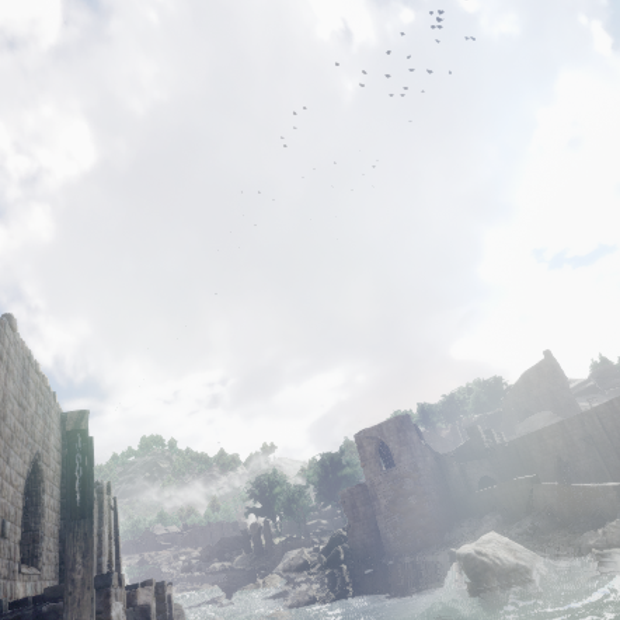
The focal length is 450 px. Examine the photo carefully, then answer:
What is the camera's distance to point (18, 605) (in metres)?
8.65

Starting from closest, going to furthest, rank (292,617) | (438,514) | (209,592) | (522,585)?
(522,585) → (292,617) → (438,514) → (209,592)

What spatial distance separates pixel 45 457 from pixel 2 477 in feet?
14.4

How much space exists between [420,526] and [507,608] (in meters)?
18.3

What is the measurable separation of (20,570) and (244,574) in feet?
190

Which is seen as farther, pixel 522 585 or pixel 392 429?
pixel 392 429

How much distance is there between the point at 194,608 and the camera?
44102mm

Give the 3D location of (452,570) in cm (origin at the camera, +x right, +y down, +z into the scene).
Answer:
(913, 1675, 2821)

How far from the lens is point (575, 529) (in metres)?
27.9

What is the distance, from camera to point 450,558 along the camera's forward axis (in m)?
32.1

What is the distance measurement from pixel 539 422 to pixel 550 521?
140 ft

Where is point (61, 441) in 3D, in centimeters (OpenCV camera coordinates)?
(-946, 506, 1697)

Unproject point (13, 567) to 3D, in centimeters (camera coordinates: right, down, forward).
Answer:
(-732, 639, 1093)

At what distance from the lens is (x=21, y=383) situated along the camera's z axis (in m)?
12.6

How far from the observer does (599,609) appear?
1942cm

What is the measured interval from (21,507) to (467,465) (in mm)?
40147

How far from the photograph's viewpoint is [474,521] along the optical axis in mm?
36765

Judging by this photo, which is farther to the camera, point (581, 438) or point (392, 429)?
point (392, 429)

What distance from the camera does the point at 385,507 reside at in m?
41.4

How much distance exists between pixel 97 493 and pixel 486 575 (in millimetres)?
21231

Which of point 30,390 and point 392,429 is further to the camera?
point 392,429

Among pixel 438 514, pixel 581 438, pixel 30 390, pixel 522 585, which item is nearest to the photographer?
pixel 30 390

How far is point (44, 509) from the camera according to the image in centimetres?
1385
